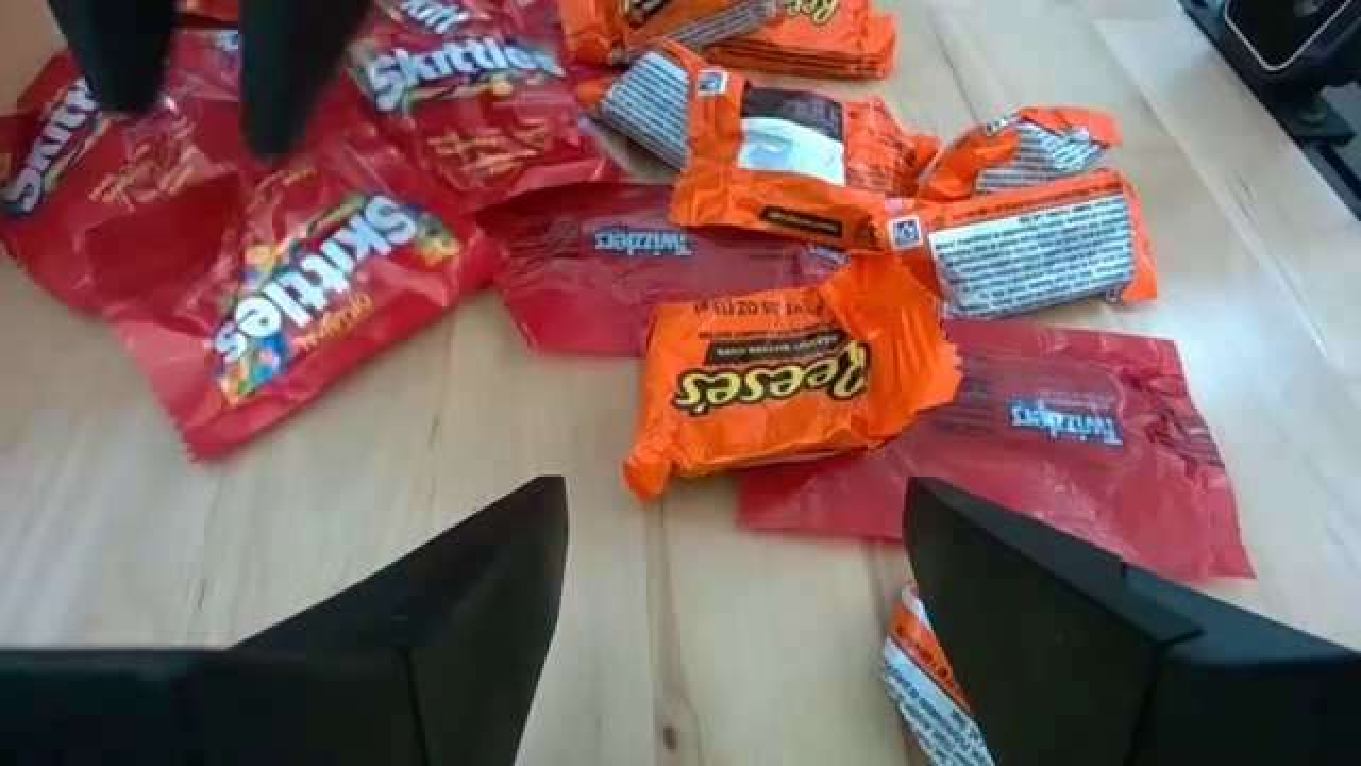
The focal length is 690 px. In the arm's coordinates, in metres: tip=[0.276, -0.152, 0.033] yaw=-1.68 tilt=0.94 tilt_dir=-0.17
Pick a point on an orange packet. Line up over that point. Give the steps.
Orange packet: pixel (785, 392)
Spot straight below the gripper: (720, 591)
Offset right in the picture ≈ 0.014 m
Offset up in the picture ≈ 0.038 m
Picture right, in the arm's axes = (cos(yaw), sin(yaw)) = (cos(-1.68), sin(-1.68)) = (-0.109, -0.994)
Picture up, in the arm's axes = (-sin(yaw), cos(yaw)) = (0.994, -0.109)
Move = offset right · picture right + offset up · picture up = 0.014 · (-0.109, -0.994) + 0.038 · (0.994, -0.109) = (0.036, -0.018) m
New position = tip + move = (0.276, -0.152) + (0.036, -0.018) = (0.312, -0.170) m
Distance to move = √(0.036² + (-0.018)²) = 0.040 m
Lined up before moving (within 0.02 m)? 0.040 ≥ 0.02, so no
